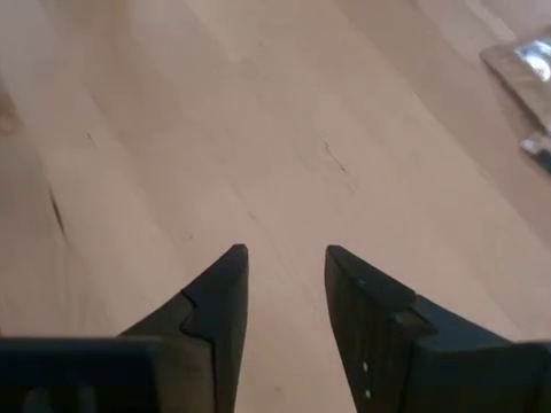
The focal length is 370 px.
Of the pair point (68,384) and point (350,102), the one farther out is point (350,102).
The estimated depth of point (193,238) from the camera is twenty-two centimetres.
As the crow flies, point (462,236) to point (193,238) is sixteen centimetres.
Measured point to point, point (522,173) and point (68,384) are twenty-seven centimetres apart.
